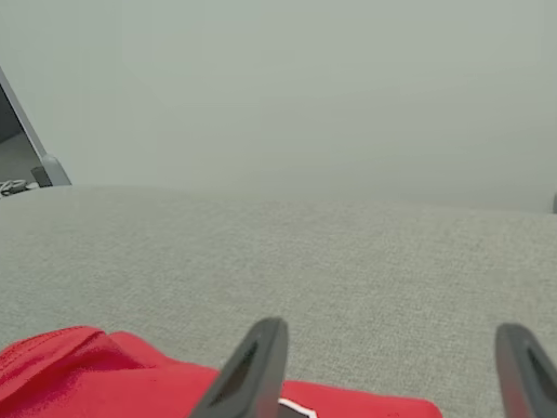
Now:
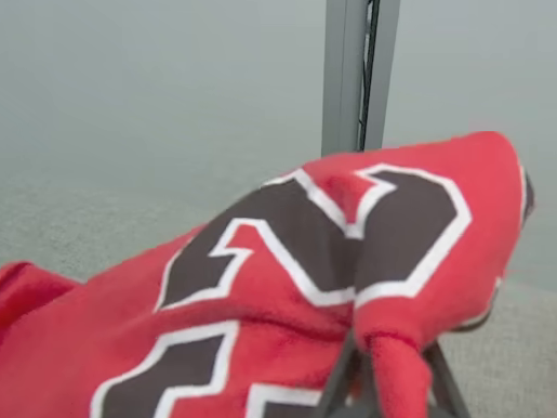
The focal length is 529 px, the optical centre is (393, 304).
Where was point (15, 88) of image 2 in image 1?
[308, 146]
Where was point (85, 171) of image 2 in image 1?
[361, 207]
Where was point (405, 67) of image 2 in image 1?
out of view
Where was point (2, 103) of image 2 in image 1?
[296, 160]
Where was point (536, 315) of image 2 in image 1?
out of view
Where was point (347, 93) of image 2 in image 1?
out of view
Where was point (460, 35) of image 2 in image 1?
out of view
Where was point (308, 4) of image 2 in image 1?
out of view
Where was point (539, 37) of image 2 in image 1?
out of view
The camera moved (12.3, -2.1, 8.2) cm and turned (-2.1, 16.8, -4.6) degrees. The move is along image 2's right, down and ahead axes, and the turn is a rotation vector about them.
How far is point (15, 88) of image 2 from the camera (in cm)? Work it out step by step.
In image 1: (308, 146)
Lens distortion: too large to triangulate
Depth by eye ≈ 60.7 cm
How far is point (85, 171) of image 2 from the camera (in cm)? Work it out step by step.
In image 1: (361, 207)
Lens distortion: small
With the camera's turn undone = (361, 207) rotated by (2.1, -16.8, 4.6) degrees = (207, 171)
Parallax in x = 207 - 85 = 122 px
Pixels from centre = 207 - 393 = -186 px
Depth = (focal length * move right - pixels from centre * move ahead) / parallax = (529 * 12.3 - (-186) * 8.2) / 122 = (6506.7 - (-1525.2)) / 122 = 8031.9 / 122 = 65.8 cm
